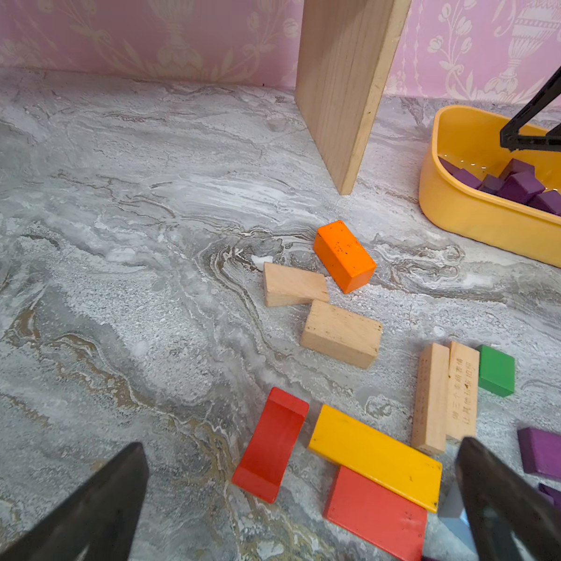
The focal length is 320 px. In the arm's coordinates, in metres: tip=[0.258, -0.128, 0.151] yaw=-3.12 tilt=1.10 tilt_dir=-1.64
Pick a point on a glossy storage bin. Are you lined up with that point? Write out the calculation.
Glossy storage bin: at (538, 233)
Going straight down, the gripper lands at: (272, 484)
Error right in the image ≈ 0.256 m
Error up in the image ≈ 0.203 m
Image right, in the arm's axes = (cos(yaw), sin(yaw)) = (cos(-3.12), sin(-3.12)) = (-1.000, -0.022)
Image up, in the arm's axes = (-sin(yaw), cos(yaw)) = (0.022, -1.000)
Move = error right · image right + error up · image up = 0.256 · (-1.000, -0.022) + 0.203 · (0.022, -1.000) = (-0.252, -0.209) m
Target = tip + move = (0.258, -0.128) + (-0.252, -0.209) = (0.006, -0.337) m
Length of the move = √((-0.252)² + (-0.209)²) = 0.327 m
Lined up (within 0.02 m)? 0.327 ≥ 0.02, so no
